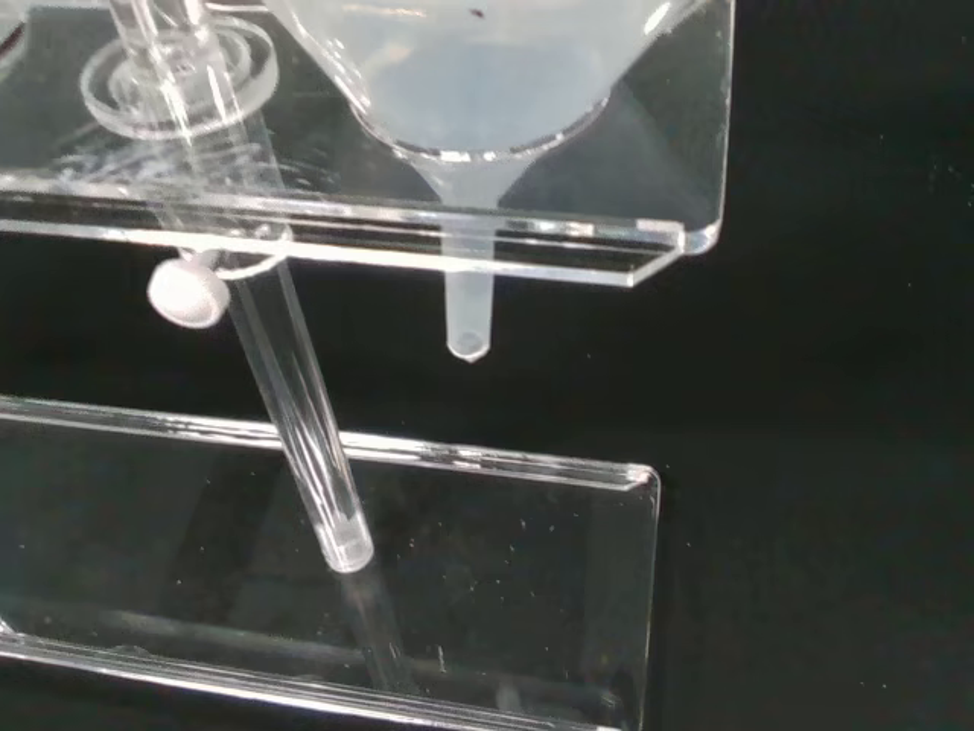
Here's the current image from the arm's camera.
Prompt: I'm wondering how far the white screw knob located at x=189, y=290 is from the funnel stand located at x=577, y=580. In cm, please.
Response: Approx. 17.1 cm.

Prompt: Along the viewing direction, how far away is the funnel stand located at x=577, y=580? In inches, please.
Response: Approx. 11.8 in.

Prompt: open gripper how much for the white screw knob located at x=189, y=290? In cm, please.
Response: Approx. 1.3 cm.

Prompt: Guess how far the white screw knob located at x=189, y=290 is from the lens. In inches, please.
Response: Approx. 7.0 in.

